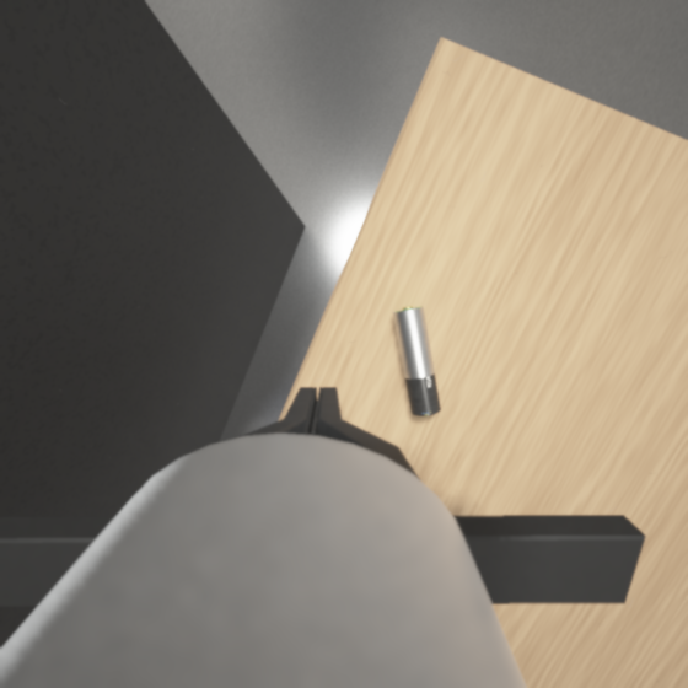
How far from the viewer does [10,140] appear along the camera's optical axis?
7.35 inches

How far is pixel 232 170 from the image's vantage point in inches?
16.27

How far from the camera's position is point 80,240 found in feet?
0.834

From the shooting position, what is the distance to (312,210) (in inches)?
32.57

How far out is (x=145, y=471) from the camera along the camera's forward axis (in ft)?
1.768

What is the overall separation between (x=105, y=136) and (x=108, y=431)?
32.6 cm

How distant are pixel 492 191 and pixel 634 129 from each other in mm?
65

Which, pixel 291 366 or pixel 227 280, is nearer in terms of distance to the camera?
pixel 227 280

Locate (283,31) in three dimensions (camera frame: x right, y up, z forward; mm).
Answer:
(-149, 768, 787)

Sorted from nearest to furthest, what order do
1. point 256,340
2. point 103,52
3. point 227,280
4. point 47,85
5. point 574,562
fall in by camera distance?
point 574,562 → point 47,85 → point 103,52 → point 227,280 → point 256,340

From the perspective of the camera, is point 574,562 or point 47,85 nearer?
point 574,562

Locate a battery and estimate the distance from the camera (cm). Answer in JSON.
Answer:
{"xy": [417, 361], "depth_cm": 14.5}

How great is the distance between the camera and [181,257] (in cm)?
38.7

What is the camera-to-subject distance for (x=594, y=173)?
0.145 metres

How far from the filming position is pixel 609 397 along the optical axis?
0.508 feet

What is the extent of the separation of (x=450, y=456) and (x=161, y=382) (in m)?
0.441

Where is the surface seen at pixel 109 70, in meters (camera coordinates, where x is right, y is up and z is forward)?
(-0.162, 0.190, 0.222)

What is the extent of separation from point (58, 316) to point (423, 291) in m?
0.294
